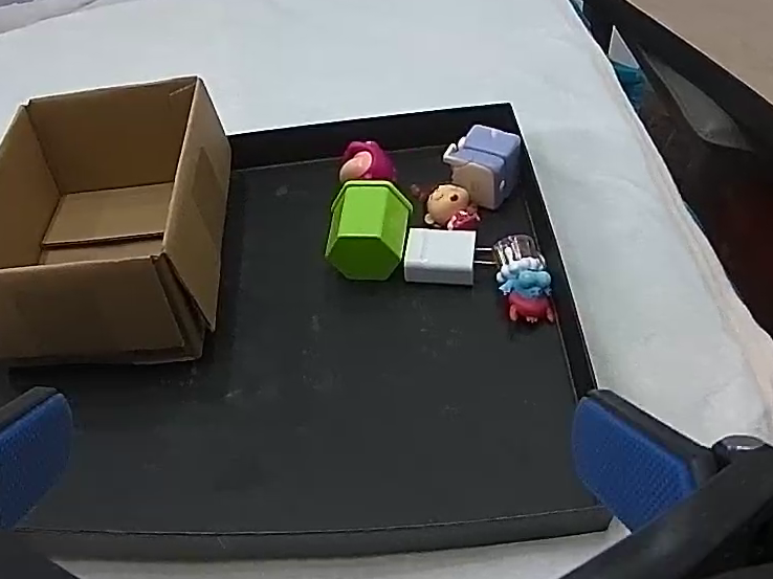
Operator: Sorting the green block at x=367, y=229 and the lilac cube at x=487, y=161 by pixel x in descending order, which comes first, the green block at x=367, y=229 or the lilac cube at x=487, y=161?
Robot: the lilac cube
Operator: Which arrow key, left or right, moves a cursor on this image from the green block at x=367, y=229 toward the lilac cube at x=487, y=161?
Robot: right
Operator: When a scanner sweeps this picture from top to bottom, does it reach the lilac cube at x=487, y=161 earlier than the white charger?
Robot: yes
